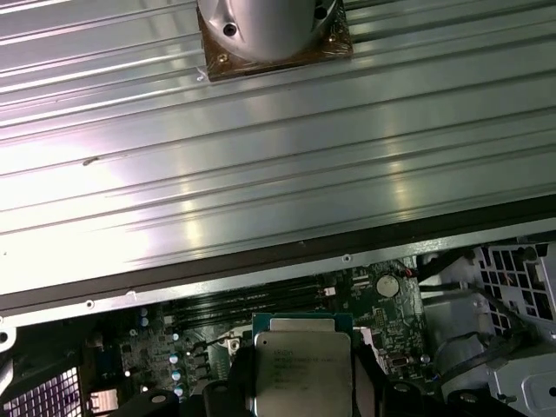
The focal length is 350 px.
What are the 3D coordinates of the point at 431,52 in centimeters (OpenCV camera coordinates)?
(16.9, -17.6, 37.3)

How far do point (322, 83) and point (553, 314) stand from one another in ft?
0.954

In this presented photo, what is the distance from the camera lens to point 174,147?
372mm

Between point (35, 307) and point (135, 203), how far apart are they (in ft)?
0.648

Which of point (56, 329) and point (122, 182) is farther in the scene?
point (122, 182)

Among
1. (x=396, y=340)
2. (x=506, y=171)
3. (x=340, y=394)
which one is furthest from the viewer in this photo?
(x=506, y=171)

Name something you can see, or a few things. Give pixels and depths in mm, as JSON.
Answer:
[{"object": "ribbed grey table", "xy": [261, 175], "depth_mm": 367}]

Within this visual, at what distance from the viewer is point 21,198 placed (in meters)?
0.377

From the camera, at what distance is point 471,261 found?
337 millimetres

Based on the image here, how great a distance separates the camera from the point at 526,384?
23.0cm

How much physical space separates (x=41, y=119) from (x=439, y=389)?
19.55 inches

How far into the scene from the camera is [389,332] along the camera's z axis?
0.317 metres

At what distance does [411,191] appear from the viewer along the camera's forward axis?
0.361m

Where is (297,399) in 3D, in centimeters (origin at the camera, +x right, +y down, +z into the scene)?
(0.9, 8.1, 14.9)

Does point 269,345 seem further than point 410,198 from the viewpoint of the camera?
No

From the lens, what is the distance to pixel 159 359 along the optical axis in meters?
0.321

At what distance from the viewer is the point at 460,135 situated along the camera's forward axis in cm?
36.4

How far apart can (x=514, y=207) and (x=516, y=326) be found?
0.144 m
